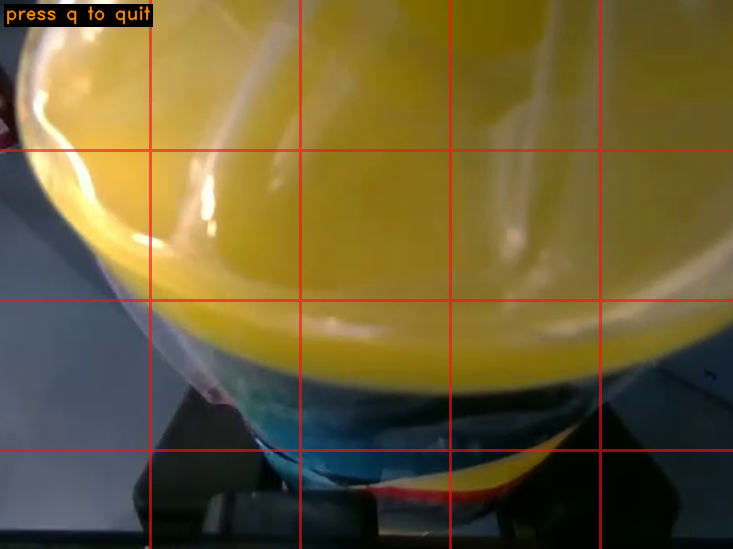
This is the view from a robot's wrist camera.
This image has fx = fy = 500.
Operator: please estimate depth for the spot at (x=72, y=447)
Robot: 23.5 centimeters
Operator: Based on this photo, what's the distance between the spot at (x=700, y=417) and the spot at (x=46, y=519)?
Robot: 30.5 centimeters
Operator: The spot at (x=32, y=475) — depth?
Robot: 22.7 centimeters
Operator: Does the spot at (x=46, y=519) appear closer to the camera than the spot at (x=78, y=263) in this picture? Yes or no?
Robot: Yes
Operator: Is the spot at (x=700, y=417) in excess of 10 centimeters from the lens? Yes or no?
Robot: Yes
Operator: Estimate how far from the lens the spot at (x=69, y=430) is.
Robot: 24.1 centimeters
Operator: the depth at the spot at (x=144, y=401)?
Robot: 25.0 centimeters
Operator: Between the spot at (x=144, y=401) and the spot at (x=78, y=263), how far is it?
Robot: 11.4 centimeters
